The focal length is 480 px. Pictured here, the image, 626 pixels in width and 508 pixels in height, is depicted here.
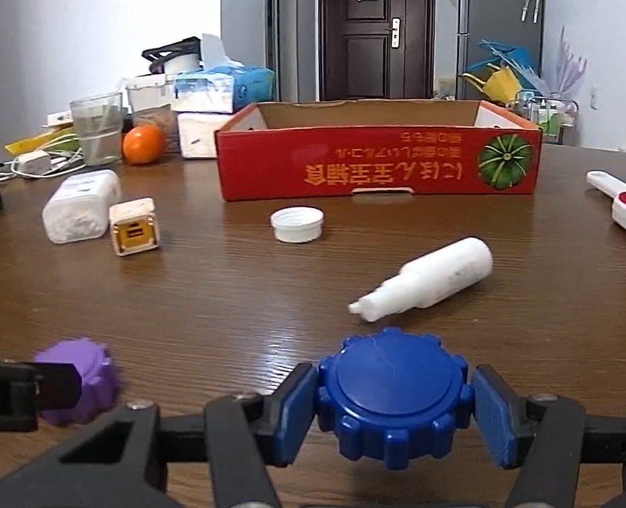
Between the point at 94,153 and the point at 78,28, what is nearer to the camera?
the point at 94,153

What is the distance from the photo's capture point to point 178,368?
9.62 inches

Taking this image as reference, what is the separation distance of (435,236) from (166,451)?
1.047 feet

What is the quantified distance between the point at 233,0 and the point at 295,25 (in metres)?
1.301

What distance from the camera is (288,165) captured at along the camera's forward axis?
0.465 metres

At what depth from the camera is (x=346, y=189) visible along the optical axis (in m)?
0.474

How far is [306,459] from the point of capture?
0.605 ft

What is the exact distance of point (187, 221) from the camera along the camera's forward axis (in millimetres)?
445

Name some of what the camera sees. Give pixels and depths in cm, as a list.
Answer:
- grey refrigerator [501, 8]: 265.3 cm
- wooden table [524, 312]: 26.8 cm
- orange [142, 144]: 65.5 cm
- dark entrance door [376, 15]: 440.9 cm

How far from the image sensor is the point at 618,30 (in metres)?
1.388

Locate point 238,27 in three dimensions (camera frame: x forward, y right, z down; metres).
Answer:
(2.978, -0.551, -1.512)

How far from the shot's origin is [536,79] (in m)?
2.140

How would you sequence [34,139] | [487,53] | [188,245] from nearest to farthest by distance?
[188,245]
[34,139]
[487,53]

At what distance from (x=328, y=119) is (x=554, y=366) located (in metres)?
0.517

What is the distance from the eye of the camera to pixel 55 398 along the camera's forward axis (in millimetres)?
164

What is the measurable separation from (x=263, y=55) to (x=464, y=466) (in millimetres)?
3699

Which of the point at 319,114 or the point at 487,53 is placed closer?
the point at 319,114

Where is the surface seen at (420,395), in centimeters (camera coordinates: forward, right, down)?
(13.0, 3.0, 4.0)
